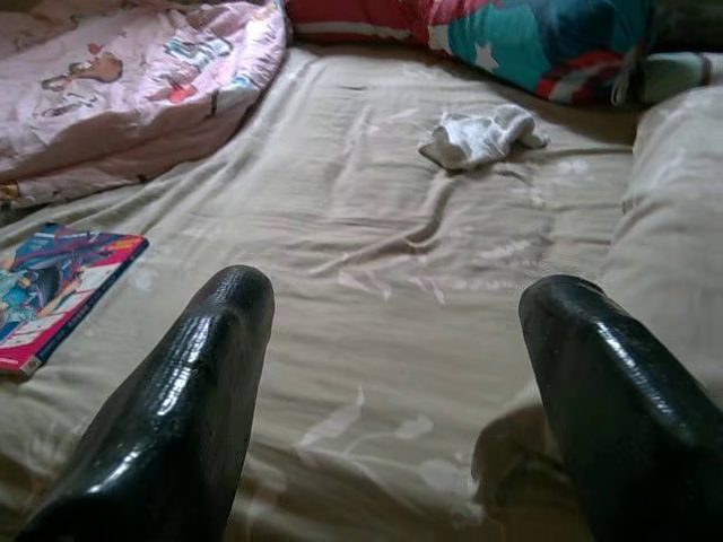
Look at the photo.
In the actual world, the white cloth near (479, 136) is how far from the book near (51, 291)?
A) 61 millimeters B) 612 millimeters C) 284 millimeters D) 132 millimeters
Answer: B) 612 millimeters
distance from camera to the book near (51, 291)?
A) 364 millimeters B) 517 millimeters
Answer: B) 517 millimeters
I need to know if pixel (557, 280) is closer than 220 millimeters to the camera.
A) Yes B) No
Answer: A) Yes
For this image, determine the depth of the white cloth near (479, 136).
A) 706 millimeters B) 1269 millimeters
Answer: A) 706 millimeters
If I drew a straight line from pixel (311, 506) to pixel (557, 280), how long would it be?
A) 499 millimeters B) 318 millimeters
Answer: B) 318 millimeters
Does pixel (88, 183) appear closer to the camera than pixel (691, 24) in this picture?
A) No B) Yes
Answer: B) Yes
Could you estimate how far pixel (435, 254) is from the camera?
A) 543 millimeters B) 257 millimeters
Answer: A) 543 millimeters
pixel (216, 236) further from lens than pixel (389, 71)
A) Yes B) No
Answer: B) No
